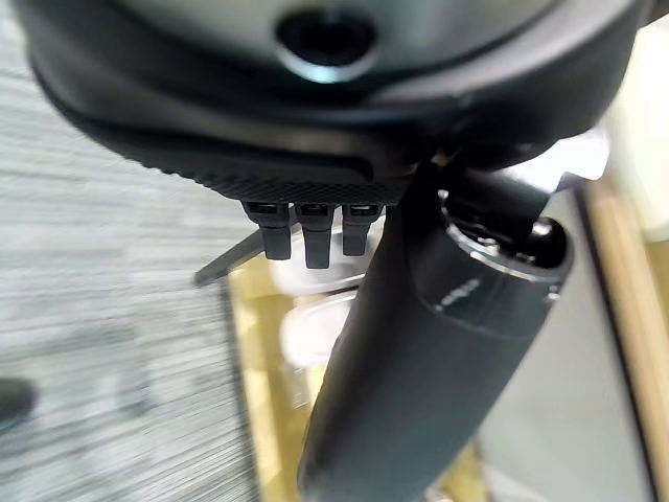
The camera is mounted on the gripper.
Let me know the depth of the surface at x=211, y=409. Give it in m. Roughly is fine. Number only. 0.58
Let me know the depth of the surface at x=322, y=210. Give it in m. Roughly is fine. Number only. 0.12
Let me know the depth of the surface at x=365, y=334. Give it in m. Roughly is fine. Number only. 0.07
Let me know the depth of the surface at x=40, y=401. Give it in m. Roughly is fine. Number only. 0.44
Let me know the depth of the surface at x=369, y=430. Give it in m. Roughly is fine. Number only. 0.08
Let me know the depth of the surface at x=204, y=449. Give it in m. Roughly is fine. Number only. 0.56
